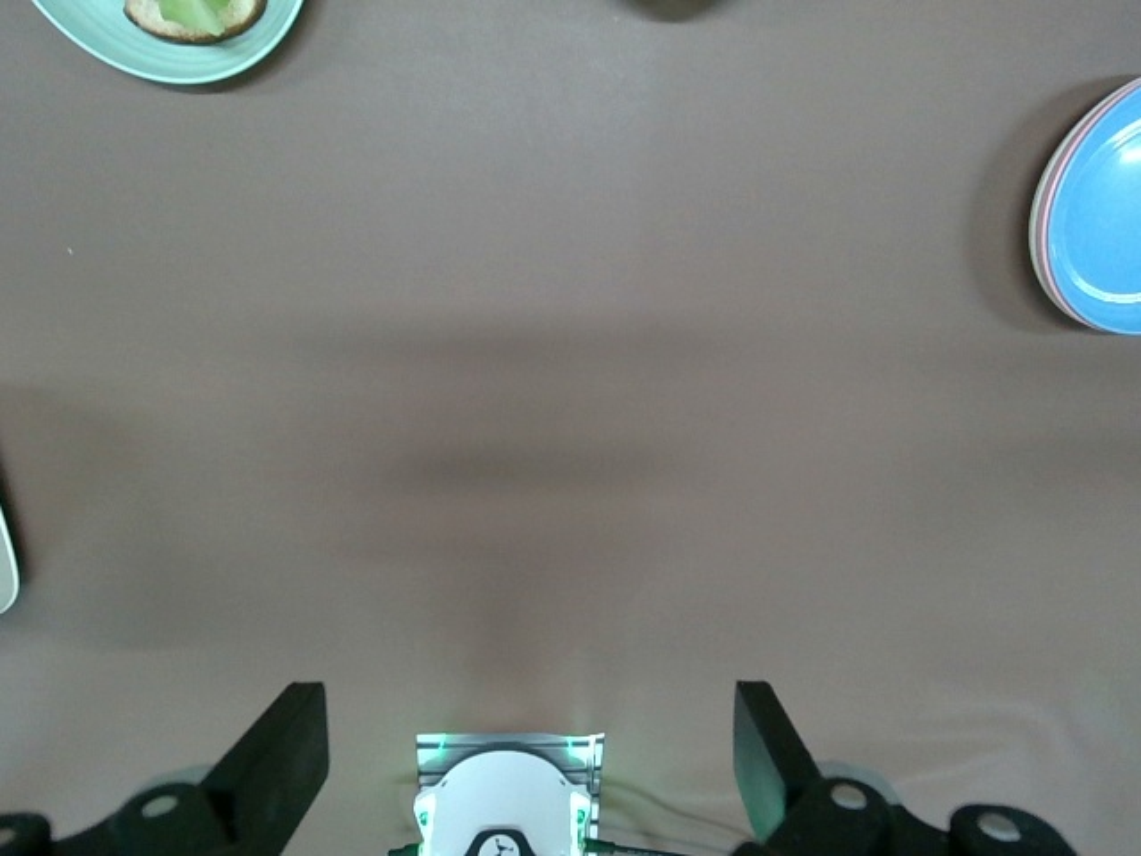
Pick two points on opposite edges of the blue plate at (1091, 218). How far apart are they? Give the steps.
Physical size ≈ 15.7 cm
Edges: (1090, 125), (1090, 325)
Size in the image = 325 − 125 = 200 px
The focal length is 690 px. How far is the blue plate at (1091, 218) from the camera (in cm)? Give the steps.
Distance = focal length × physical size ÷ size in the image = 690 × 15.7 ÷ 200 = 54.2 cm
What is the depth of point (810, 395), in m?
0.601
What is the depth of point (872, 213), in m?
0.549
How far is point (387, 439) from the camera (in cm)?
59.0
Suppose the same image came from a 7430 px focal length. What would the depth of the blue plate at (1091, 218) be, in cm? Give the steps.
Distance = focal length × physical size ÷ size in the image = 7430 × 15.7 ÷ 200 = 583.3 cm
